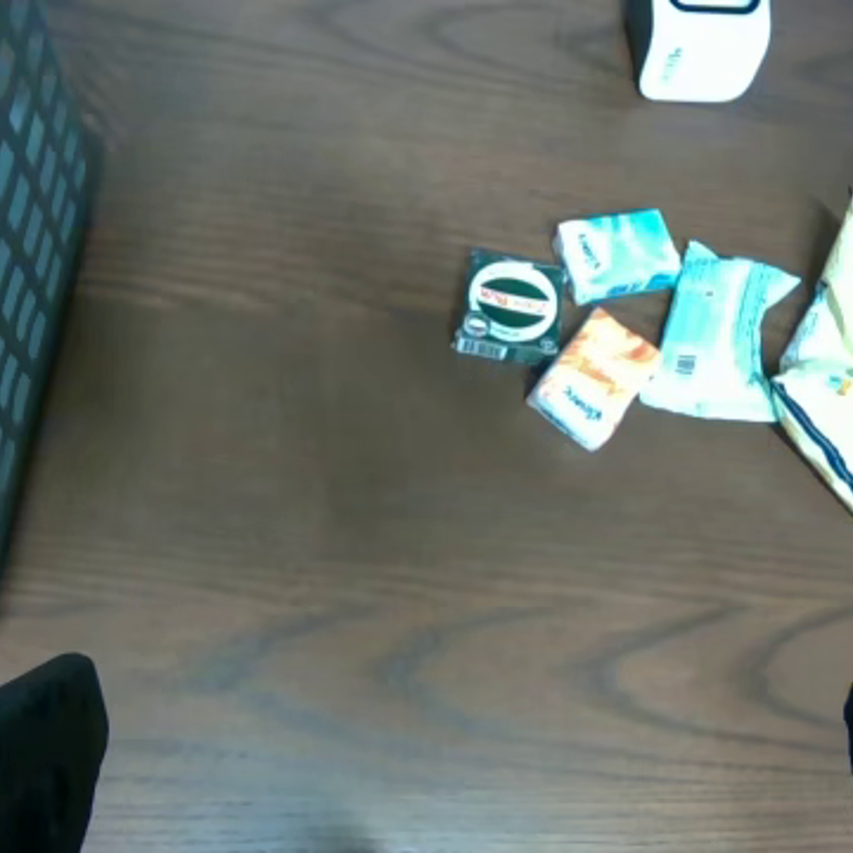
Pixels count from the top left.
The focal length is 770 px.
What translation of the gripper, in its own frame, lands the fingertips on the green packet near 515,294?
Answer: right 2.7 cm; down 6.5 cm; forward 39.9 cm
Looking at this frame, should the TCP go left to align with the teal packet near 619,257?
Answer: no
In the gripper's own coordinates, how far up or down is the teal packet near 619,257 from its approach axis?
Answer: down 4.7 cm
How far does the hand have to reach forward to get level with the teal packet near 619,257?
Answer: 42.2 cm
